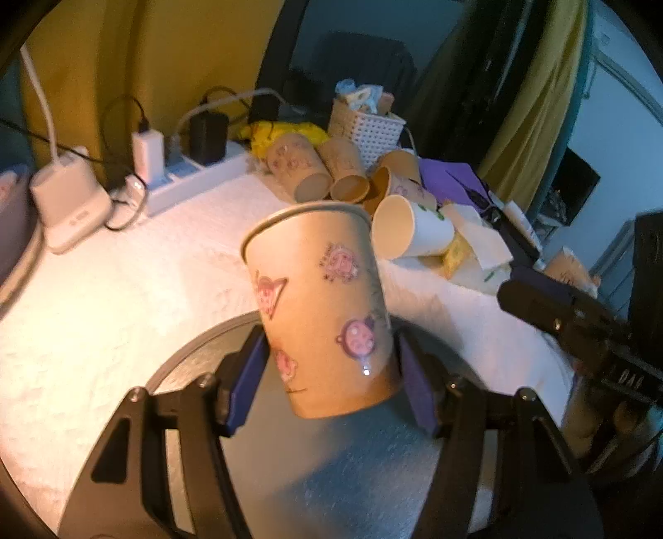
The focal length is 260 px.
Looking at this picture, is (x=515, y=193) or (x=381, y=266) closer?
(x=381, y=266)

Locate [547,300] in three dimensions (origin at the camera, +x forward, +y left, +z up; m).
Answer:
(0.093, -0.111, -0.016)

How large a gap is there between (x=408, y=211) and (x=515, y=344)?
214mm

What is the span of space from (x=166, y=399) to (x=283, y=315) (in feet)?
0.189

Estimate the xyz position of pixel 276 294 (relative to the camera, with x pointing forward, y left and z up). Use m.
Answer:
(0.100, 0.021, -0.010)

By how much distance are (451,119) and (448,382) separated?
1.020 meters

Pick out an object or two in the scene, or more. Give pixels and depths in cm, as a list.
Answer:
- tan paper cup [319, 307]: 9.4 cm
- white power strip [190, 182]: 26.2 cm
- round grey tray [356, 468]: 13.3 cm

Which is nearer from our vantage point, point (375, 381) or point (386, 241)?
point (375, 381)

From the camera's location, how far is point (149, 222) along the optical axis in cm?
22.7

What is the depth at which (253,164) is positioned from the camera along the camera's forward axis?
34.0 centimetres

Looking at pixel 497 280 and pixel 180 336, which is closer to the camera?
pixel 180 336

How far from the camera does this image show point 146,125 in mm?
197

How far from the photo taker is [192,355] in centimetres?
15.5

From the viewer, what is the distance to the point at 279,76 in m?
0.291

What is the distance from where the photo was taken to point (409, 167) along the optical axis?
1.163 ft

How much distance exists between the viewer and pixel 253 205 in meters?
0.292

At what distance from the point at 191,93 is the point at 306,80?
0.652 ft

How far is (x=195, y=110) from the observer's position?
0.230 metres
